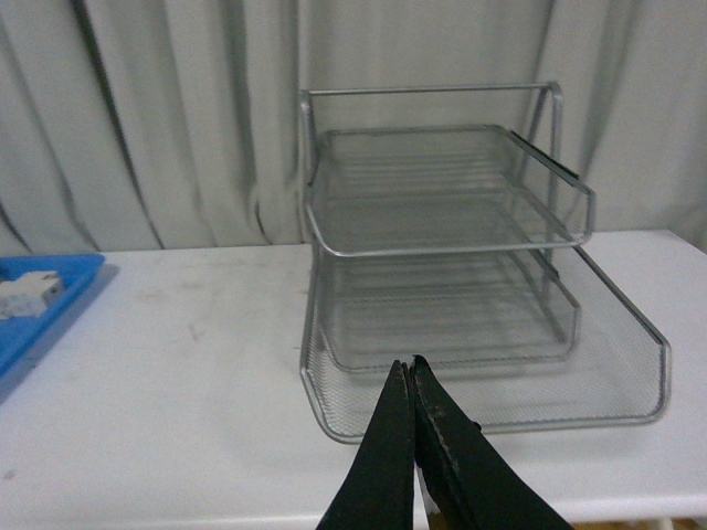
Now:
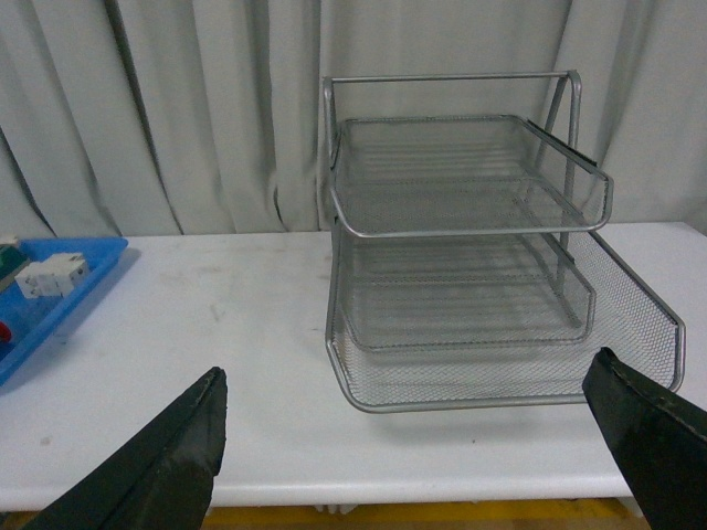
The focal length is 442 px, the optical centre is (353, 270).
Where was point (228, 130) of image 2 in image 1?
[206, 144]
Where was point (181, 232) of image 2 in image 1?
[162, 246]
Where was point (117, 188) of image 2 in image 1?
[94, 203]
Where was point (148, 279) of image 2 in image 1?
[125, 297]
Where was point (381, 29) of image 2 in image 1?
[361, 40]
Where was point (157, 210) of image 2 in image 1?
[135, 225]
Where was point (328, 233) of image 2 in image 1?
[310, 247]
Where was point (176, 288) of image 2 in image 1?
[154, 306]
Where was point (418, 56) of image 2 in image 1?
[399, 67]
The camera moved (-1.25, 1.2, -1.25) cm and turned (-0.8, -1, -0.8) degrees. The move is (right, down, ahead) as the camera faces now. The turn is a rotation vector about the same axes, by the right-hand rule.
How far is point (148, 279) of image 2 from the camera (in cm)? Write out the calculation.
In image 1: (125, 297)
Lens distortion: small
With the camera's turn undone = (125, 297) rotated by (0.8, 1, 0.8) degrees = (135, 287)
Disparity in x = 135 − 148 = -13 px
Pixels from centre = 135 − 353 = -218 px
Depth = (focal length × move right − pixels from centre × move ahead) / disparity = (442 × (-1.25) − (-218) × (-1.25)) / (-13) = (-552.5 − 272.5) / (-13) = -825 / (-13) = 63.5 cm
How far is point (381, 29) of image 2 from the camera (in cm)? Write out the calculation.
In image 1: (361, 40)
Lens distortion: small
With the camera's turn undone = (361, 40) rotated by (0.8, 1, 0.8) degrees = (372, 32)
Disparity in x = 372 − 381 = -9 px, too small to triangulate
Depth ≈ 59.1 cm
